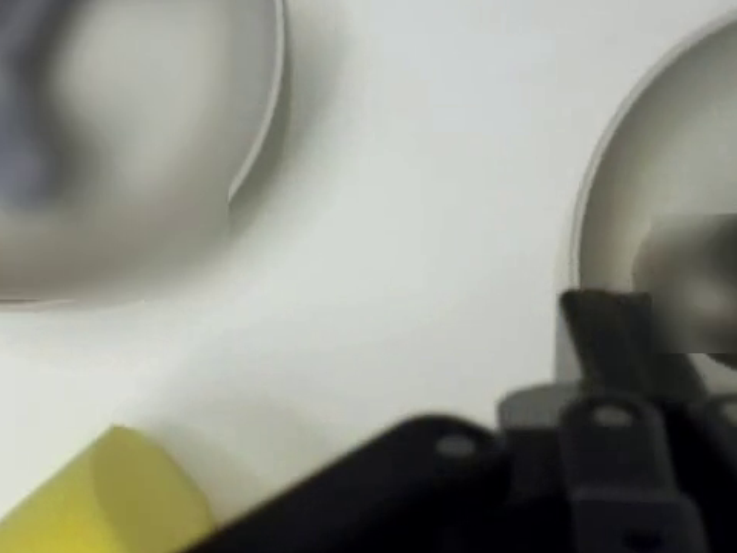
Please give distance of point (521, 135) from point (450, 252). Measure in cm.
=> 6.1 centimeters
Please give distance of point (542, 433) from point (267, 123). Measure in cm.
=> 33.9 centimeters
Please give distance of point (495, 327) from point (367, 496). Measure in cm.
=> 39.8 centimeters
